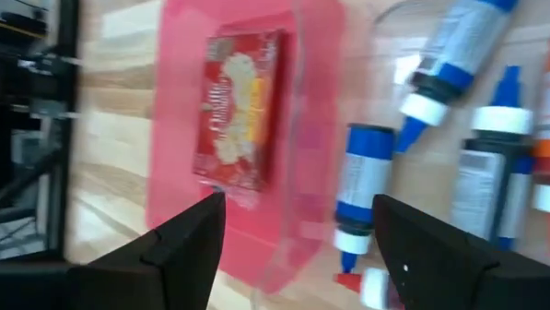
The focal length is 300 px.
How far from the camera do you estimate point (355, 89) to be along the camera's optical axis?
258 millimetres

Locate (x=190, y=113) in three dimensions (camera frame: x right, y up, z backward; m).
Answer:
(-0.101, 0.049, -0.357)

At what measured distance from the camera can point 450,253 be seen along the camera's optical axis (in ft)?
0.22

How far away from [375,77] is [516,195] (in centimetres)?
12.7

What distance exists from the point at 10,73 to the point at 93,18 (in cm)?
17.2

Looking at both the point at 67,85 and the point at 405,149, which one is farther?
the point at 67,85

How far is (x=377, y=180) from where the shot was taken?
0.698 ft

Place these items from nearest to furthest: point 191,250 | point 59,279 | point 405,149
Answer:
point 59,279 → point 191,250 → point 405,149

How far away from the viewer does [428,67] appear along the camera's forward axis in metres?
0.19

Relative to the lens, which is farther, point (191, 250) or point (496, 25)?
point (496, 25)

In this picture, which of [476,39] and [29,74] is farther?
[29,74]

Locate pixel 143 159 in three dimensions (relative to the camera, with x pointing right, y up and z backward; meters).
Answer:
(-0.202, -0.006, -0.458)

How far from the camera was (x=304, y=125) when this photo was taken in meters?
0.29

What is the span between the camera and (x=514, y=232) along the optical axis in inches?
7.21

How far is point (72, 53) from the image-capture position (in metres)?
0.60

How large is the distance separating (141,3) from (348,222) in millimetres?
459

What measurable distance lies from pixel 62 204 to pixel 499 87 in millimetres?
754

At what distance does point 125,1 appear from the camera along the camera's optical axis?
1.616 ft

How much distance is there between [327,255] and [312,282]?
3.3cm

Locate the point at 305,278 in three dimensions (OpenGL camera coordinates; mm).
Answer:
(29, -117, -285)

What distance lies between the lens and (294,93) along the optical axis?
29.1cm

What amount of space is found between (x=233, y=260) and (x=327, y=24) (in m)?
0.27

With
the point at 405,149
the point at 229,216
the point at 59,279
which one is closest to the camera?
the point at 59,279
